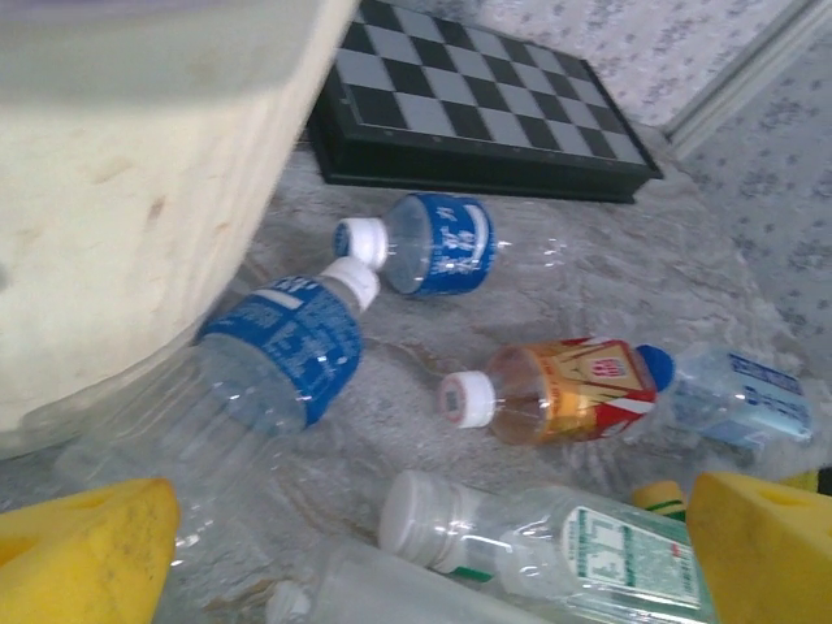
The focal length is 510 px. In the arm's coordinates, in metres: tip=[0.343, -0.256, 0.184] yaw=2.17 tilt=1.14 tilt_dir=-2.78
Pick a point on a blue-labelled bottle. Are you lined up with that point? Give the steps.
Blue-labelled bottle: pixel (280, 358)
Going straight down, the gripper lands at: (247, 603)
Gap right in the picture ≈ -0.016 m (measured in the arm's xy plane; from this camera angle, the point appears right of the landing spot)
Gap up in the picture ≈ 0.080 m
Picture right, in the arm's axes = (cos(yaw), sin(yaw)) = (cos(2.17), sin(2.17)) = (-0.564, 0.826)
Picture up, in the arm's axes = (-sin(yaw), cos(yaw)) = (-0.826, -0.564)
Move = gap right * picture right + gap up * picture up = -0.016 * (-0.564, 0.826) + 0.080 * (-0.826, -0.564) = (-0.057, -0.058) m
New position = tip + move = (0.343, -0.256) + (-0.057, -0.058) = (0.286, -0.314) m
Length of the move = sqrt((-0.057)^2 + (-0.058)^2) = 0.081 m
Lined up (within 0.02 m)? 0.081 >= 0.02, so no
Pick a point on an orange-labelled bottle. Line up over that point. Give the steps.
Orange-labelled bottle: pixel (572, 391)
Going straight down, the gripper lands at: (247, 603)
Gap right in the picture ≈ 0.142 m
Gap up in the picture ≈ 0.105 m
Picture right, in the arm's axes = (cos(yaw), sin(yaw)) = (cos(2.17), sin(2.17)) = (-0.564, 0.826)
Picture up, in the arm's axes = (-sin(yaw), cos(yaw)) = (-0.826, -0.564)
Move = gap right * picture right + gap up * picture up = 0.142 * (-0.564, 0.826) + 0.105 * (-0.826, -0.564) = (-0.167, 0.058) m
New position = tip + move = (0.343, -0.256) + (-0.167, 0.058) = (0.176, -0.198) m
Length of the move = sqrt((-0.167)^2 + 0.058^2) = 0.177 m
Already lined up (within 0.02 m)? 0.177 >= 0.02, so no
